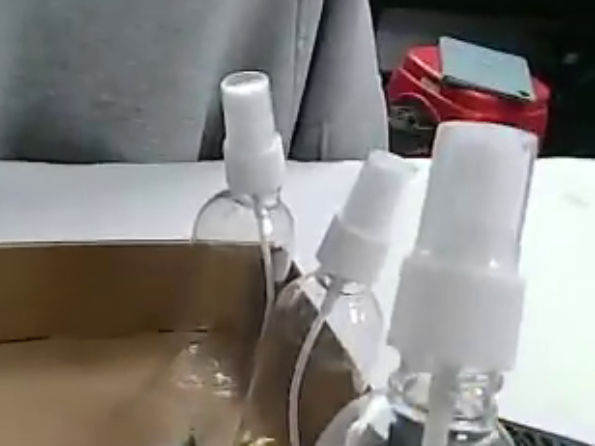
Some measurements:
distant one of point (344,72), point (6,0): point (344,72)
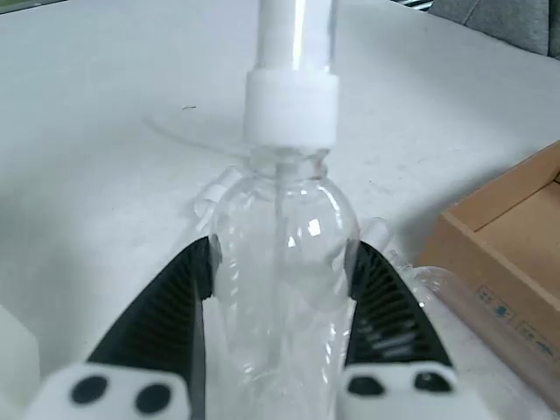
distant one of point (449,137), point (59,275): point (449,137)
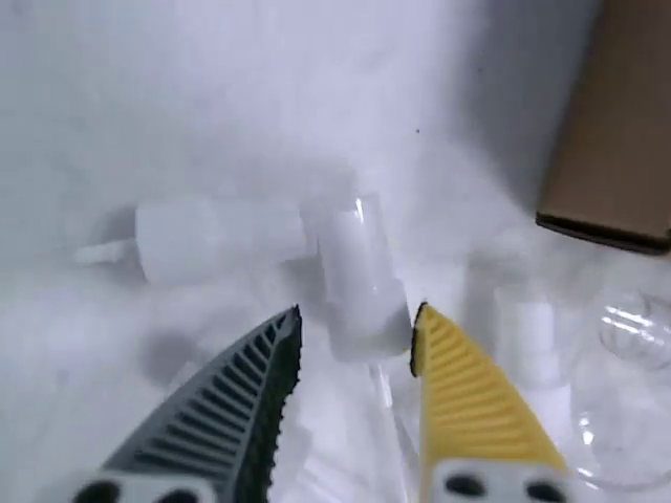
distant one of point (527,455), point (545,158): point (545,158)
